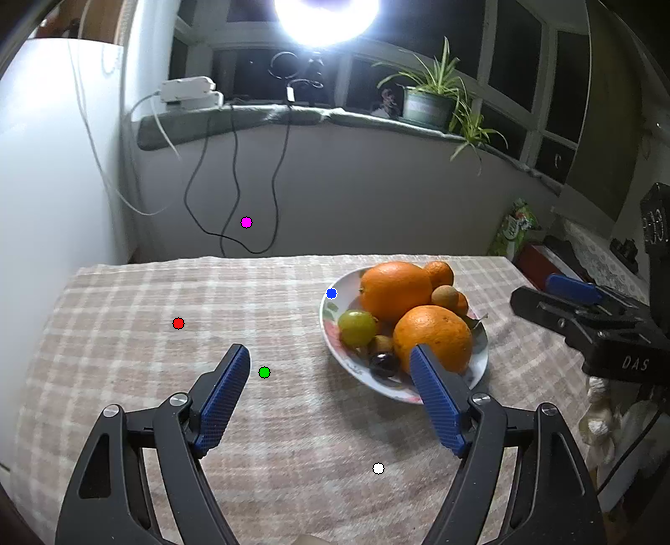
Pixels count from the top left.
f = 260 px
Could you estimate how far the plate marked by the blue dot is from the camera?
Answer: 26.2 cm.
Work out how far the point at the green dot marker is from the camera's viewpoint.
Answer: 21.6 cm.
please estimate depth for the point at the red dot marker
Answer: 23.7 cm.
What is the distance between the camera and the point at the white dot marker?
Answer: 15.5 cm.
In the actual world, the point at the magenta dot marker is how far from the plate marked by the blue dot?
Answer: 40.5 cm.
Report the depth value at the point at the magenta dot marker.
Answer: 58.1 cm.
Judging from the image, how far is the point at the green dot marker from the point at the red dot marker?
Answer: 11.0 cm.
